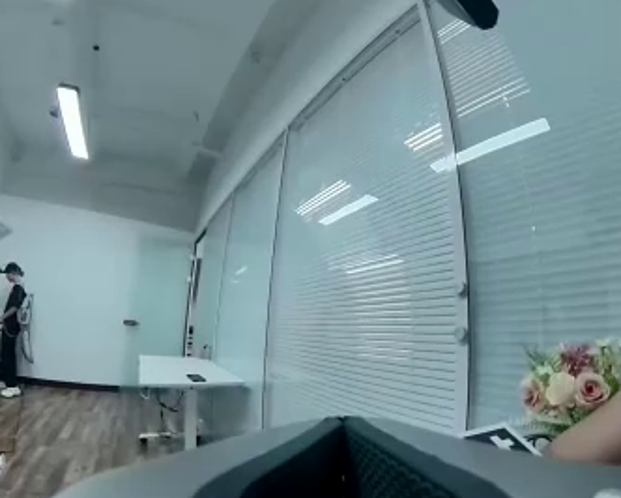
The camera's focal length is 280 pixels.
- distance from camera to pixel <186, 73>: 8.9 ft
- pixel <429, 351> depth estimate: 2.1 ft
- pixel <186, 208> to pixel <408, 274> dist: 15.0 ft
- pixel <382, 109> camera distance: 3.4 ft
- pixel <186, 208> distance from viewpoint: 15.1 ft
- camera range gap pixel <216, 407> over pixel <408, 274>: 4.3 ft
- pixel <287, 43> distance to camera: 8.0 ft
